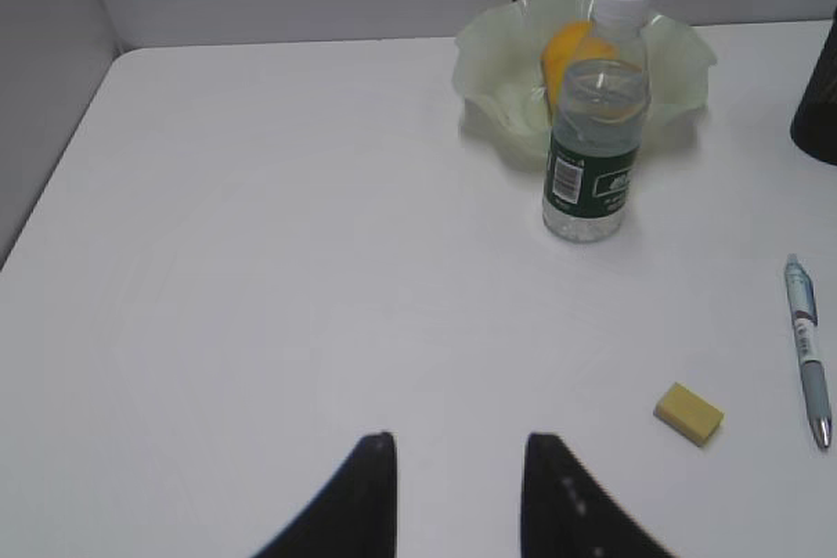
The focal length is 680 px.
By how much should the gripper move forward to bring its tips level with the eraser? A rough figure will do. Write numbers in words.
=> twenty-four centimetres
what's the side-to-side gap from the fingers to the pen
A rough figure will do. Write numbers in words.
=> right by twenty-one centimetres
From the tips of the fingers, how far is it to the bottle? A rough figure will do. Write numbers in words.
=> thirty-five centimetres
how much do we shift the wrist sideways to center the fingers on the eraser
A rough figure will do. Write numbers in words.
=> right by fourteen centimetres
What's the approach-axis offset to the pen from the fingertips? A rough figure will do. Write numbers in words.
=> twenty-eight centimetres
